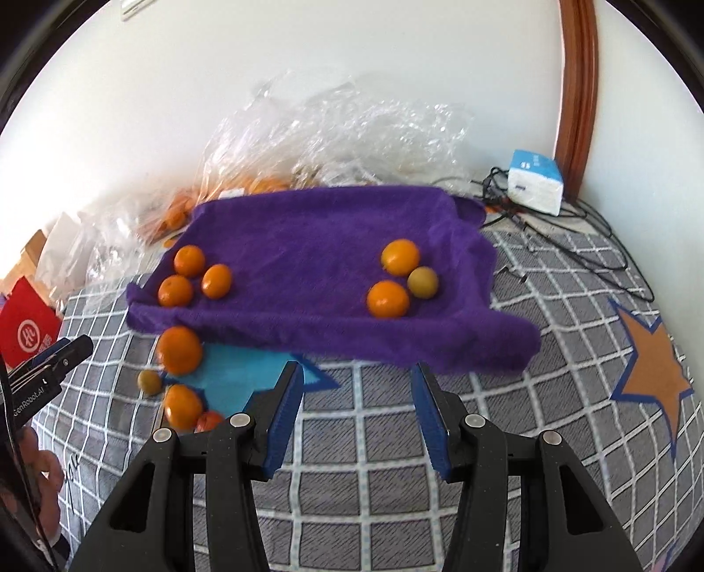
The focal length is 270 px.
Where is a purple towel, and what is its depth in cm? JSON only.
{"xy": [317, 246], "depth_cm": 29.4}
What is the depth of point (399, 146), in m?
0.356
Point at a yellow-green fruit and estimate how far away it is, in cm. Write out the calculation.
Location: (422, 281)
Endpoints: (422, 266), (422, 298)
Span in the image = 298 - 266 = 32 px
Real span ≈ 2.7 cm
Depth = focal length · real span / span in the image = 270 · 2.7 / 32 = 22.8 cm
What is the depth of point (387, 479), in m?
0.142
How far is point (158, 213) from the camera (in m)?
0.332
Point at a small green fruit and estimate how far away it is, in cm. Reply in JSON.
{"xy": [149, 382], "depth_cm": 18.0}
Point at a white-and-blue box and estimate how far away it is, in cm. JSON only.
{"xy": [534, 180], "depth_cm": 30.4}
